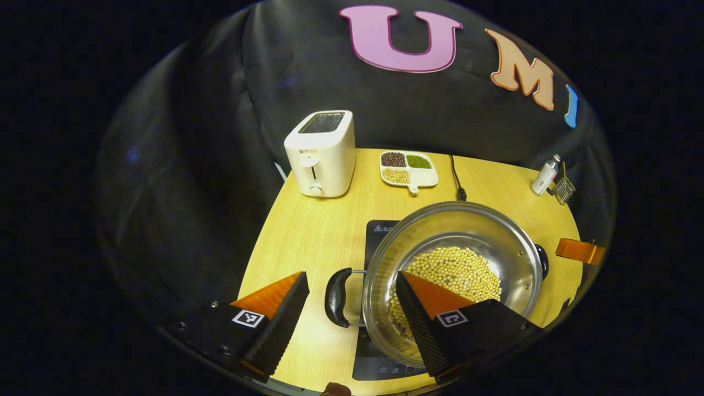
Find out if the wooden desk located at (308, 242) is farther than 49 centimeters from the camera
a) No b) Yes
a) No
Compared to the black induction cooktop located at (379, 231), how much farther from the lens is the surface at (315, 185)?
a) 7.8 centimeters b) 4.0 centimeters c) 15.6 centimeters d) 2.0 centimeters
a) 7.8 centimeters
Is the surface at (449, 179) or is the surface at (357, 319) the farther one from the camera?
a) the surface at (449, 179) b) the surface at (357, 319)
a) the surface at (449, 179)
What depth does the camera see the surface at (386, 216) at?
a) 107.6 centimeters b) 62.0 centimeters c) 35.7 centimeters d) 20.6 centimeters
c) 35.7 centimeters
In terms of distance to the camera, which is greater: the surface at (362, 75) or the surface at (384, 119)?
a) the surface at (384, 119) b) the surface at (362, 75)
a) the surface at (384, 119)
